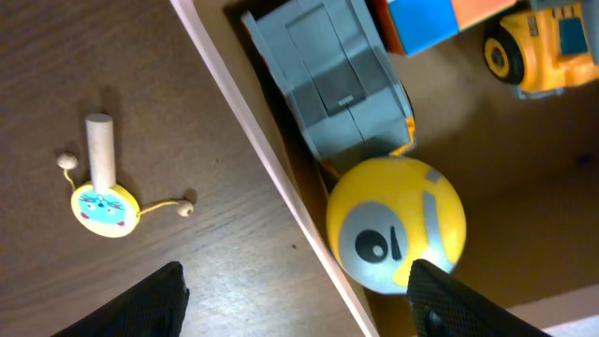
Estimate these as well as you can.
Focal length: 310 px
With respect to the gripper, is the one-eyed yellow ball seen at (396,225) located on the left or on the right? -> right
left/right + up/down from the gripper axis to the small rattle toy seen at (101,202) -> left: 151 millimeters, down: 54 millimeters
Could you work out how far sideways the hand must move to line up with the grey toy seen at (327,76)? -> right: 13 millimeters
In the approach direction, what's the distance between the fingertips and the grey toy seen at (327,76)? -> 65 millimeters
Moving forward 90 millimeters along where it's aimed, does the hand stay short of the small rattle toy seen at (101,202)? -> yes
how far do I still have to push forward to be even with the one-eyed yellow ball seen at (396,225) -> 23 millimeters
